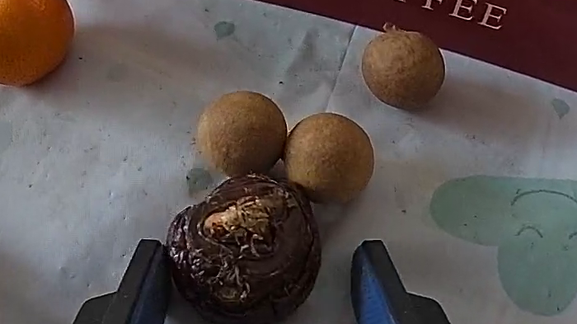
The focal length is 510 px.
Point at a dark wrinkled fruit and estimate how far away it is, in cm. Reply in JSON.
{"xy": [246, 251], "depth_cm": 10.7}
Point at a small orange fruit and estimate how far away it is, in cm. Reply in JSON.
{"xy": [16, 25], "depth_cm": 14.4}
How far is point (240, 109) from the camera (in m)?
0.131
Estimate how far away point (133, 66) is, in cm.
16.8
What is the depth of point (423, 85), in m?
0.143
